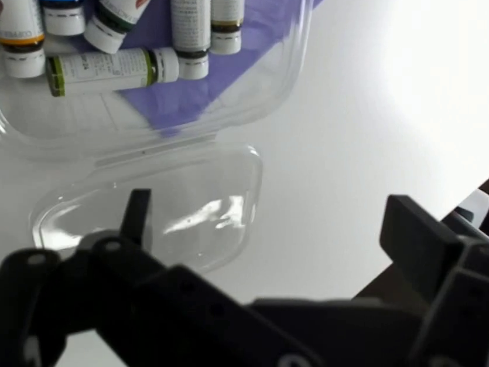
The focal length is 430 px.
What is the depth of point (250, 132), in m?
0.356
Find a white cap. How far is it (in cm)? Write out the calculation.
Position in the image: (24, 64)
Endpoints: (5, 65), (44, 62)
Span in pixels = sqrt((44 - 5)**2 + (65 - 62)**2) = 39 px
Real span ~ 2.0 cm
Depth = focal length * real span / span in pixels = 430 * 2.0 / 39 = 22.1 cm
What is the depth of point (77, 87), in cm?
25.1
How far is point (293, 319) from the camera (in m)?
0.091
